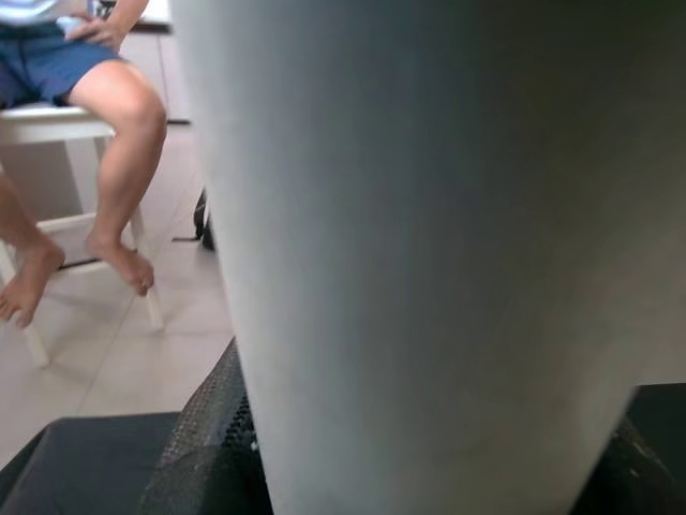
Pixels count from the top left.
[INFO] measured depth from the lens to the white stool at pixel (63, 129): 35.9 inches
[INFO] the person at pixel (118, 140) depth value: 35.5 inches
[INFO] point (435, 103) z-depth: 1.7 inches
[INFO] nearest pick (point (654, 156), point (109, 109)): point (654, 156)
